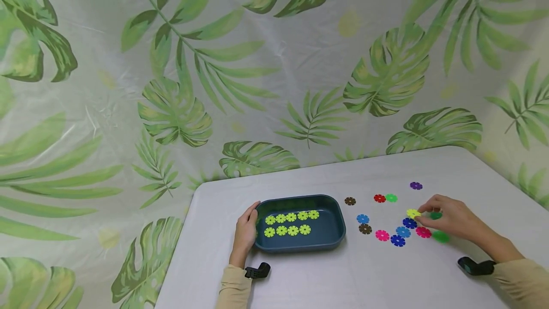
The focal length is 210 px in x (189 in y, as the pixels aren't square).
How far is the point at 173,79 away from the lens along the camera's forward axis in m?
0.541

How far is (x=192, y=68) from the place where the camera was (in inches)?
21.48

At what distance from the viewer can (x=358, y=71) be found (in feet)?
1.750

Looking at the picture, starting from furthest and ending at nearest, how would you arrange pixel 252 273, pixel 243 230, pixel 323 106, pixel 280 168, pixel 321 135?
pixel 280 168
pixel 321 135
pixel 323 106
pixel 243 230
pixel 252 273

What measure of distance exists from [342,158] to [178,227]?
62.3 centimetres

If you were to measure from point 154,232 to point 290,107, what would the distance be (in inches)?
20.55

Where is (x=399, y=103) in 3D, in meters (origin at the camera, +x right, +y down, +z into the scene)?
(0.382, -0.172, 0.616)

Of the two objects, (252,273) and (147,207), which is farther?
(147,207)

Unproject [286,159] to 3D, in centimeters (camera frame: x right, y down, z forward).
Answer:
(6.0, 1.6, 77.7)

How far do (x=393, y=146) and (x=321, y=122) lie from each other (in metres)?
0.305

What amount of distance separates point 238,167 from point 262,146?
15.6cm

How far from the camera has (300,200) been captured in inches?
26.16

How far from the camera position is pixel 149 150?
588 millimetres

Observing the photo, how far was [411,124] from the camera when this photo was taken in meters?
0.672

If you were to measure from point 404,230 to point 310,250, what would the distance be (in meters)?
0.252

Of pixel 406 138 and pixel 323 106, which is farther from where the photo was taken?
pixel 406 138

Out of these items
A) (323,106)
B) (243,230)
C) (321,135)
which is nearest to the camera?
(243,230)

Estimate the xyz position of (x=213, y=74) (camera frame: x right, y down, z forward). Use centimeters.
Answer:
(-15.1, -24.0, 55.3)

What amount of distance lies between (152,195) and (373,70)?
69.6 centimetres

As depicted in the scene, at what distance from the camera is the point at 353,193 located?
0.669 m

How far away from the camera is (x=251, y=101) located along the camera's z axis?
59.0 centimetres

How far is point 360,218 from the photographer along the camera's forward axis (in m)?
0.592

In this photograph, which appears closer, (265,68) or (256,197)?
(265,68)
